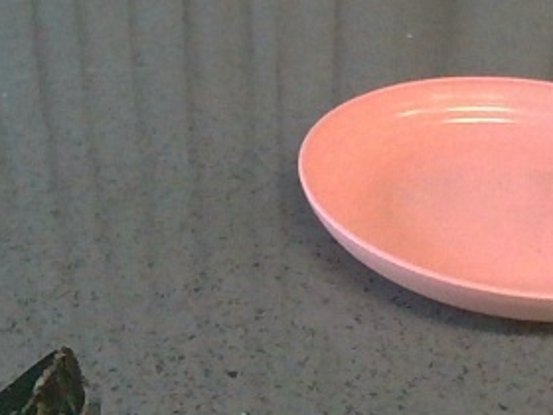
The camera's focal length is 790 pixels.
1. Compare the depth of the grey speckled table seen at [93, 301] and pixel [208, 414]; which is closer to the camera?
pixel [208, 414]
